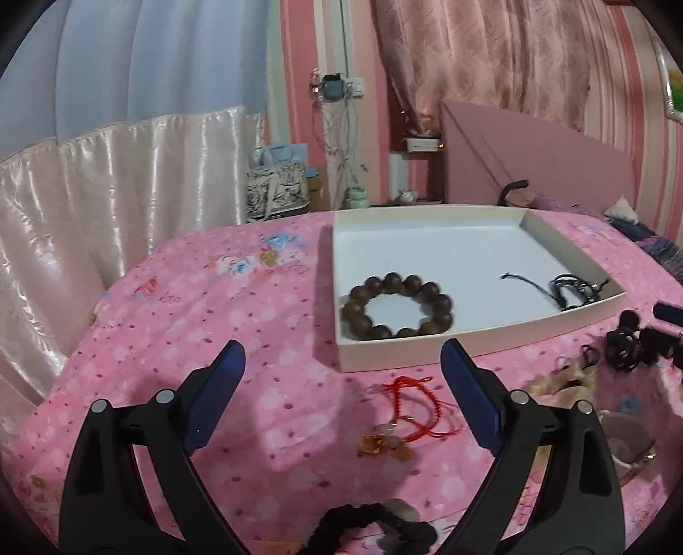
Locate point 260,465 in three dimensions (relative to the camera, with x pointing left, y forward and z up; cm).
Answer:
(4.8, 12.0, -11.4)

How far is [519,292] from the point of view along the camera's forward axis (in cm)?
23.7

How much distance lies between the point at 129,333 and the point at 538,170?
1.607 metres

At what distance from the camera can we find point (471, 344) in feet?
0.555

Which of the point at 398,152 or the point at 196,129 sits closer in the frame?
the point at 196,129

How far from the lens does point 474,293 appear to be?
242mm

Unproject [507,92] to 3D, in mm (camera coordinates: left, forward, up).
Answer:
(-841, 897, 910)

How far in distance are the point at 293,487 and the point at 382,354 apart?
0.342ft

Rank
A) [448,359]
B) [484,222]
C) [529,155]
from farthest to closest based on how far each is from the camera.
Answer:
1. [529,155]
2. [484,222]
3. [448,359]

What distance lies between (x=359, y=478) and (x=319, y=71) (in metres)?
1.246

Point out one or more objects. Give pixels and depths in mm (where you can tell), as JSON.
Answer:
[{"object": "shallow white cardboard tray", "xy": [478, 337], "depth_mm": 166}, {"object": "chunky brown wooden bead bracelet", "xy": [398, 305]}, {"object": "dark ruffled fabric scrunchie", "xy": [372, 532]}, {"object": "pink floral bedspread", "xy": [256, 308], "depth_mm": 239}, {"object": "thin black cord bracelet", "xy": [570, 288]}]

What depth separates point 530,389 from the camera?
0.449 ft

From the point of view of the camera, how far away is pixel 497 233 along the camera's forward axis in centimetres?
35.2

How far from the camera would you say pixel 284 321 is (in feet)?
0.749

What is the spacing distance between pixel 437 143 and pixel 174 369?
1237 mm

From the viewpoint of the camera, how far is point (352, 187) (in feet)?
3.800

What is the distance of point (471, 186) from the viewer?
1.050 meters

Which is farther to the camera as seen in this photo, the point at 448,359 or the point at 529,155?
the point at 529,155
